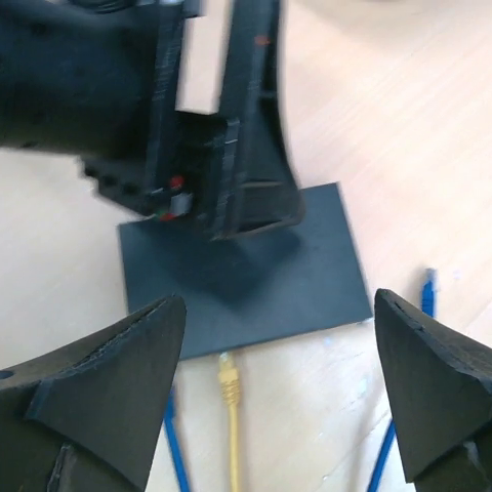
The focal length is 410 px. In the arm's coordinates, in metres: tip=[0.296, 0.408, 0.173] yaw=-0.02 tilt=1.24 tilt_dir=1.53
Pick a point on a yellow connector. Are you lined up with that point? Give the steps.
Yellow connector: at (228, 373)
Spot straight below the gripper: (276, 348)
Gap right in the picture ~ -0.032 m
Gap up in the picture ~ -0.017 m
Picture right, in the arm's axes = (cos(yaw), sin(yaw)) = (cos(-0.02), sin(-0.02)) = (1.000, -0.020)
Picture up, in the arm's axes = (-sin(yaw), cos(yaw)) = (0.020, 1.000)
Move = gap right * picture right + gap up * picture up = -0.032 * (1.000, -0.020) + (-0.017) * (0.020, 1.000) = (-0.032, -0.016) m
Target = tip + move = (0.296, 0.408) + (-0.032, -0.016) = (0.264, 0.392) m
Length of the move = sqrt((-0.032)**2 + (-0.016)**2) = 0.036 m
Lined up (within 0.02 m)? 0.036 >= 0.02, so no
